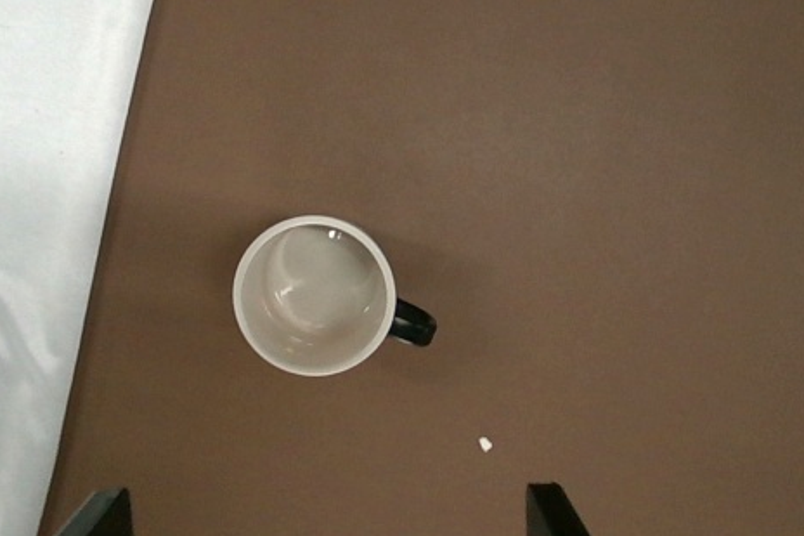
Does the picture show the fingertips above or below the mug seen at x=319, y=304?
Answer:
below
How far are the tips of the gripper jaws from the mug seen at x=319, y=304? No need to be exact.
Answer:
12 inches
